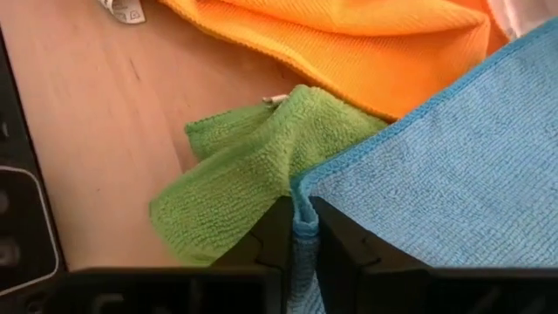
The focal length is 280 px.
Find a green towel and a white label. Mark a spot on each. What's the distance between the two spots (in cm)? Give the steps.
Green towel: at (258, 143), depth: about 10.9 cm
White label: at (134, 16), depth: about 14.1 cm
Difference across the image: about 9.3 cm
Depth difference = 14.1 - 10.9 = 3.2 cm
Straight-line distance = sqrt(difference across the image^2 + depth difference^2) = sqrt(9.3^2 + 3.2^2) = 9.8 cm
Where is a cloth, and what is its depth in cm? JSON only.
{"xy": [382, 51], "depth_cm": 15.7}
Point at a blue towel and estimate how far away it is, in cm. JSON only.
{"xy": [445, 183], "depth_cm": 12.5}
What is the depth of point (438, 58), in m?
0.153
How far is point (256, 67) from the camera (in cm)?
15.2
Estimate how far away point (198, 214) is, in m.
0.109
